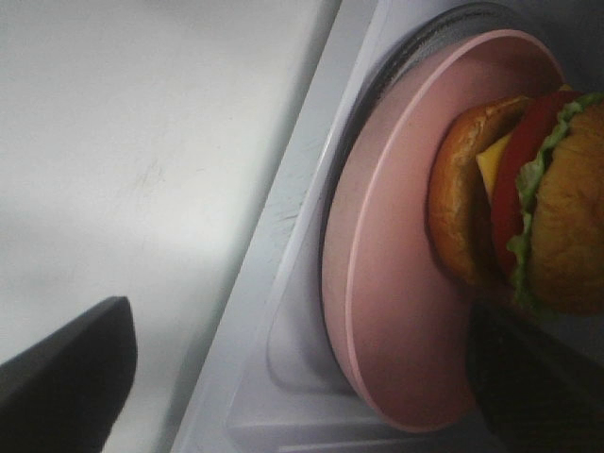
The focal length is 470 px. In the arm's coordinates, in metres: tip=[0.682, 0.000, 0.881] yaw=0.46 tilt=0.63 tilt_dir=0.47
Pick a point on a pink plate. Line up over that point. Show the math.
Pink plate: at (394, 310)
Where the gripper would land: (133, 199)
Gap right in the picture ≈ 0.113 m
Gap up in the picture ≈ -0.069 m
Picture right, in the arm's axes = (cos(yaw), sin(yaw)) = (cos(0.46), sin(0.46)) = (0.896, 0.444)
Picture up, in the arm's axes = (-sin(yaw), cos(yaw)) = (-0.444, 0.896)
Move = gap right · picture right + gap up · picture up = 0.113 · (0.896, 0.444) + (-0.069) · (-0.444, 0.896) = (0.132, -0.012) m
New position = tip + move = (0.682, 0.000) + (0.132, -0.012) = (0.814, -0.012) m
Distance to move = √(0.132² + (-0.012)²) = 0.133 m
Lined up before the move (within 0.02 m)? 0.133 ≥ 0.02, so no
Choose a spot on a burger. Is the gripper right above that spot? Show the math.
Burger: at (516, 188)
Where the gripper would land: (133, 199)
Gap right in the picture ≈ 0.133 m
Gap up in the picture ≈ 0.008 m
Picture right, in the arm's axes = (cos(yaw), sin(yaw)) = (cos(0.46), sin(0.46)) = (0.896, 0.444)
Picture up, in the arm's axes = (-sin(yaw), cos(yaw)) = (-0.444, 0.896)
Move = gap right · picture right + gap up · picture up = 0.133 · (0.896, 0.444) + 0.008 · (-0.444, 0.896) = (0.116, 0.066) m
New position = tip + move = (0.682, 0.000) + (0.116, 0.066) = (0.798, 0.066) m
Distance to move = √(0.116² + 0.066²) = 0.133 m
Lined up (within 0.02 m)? 0.133 ≥ 0.02, so no
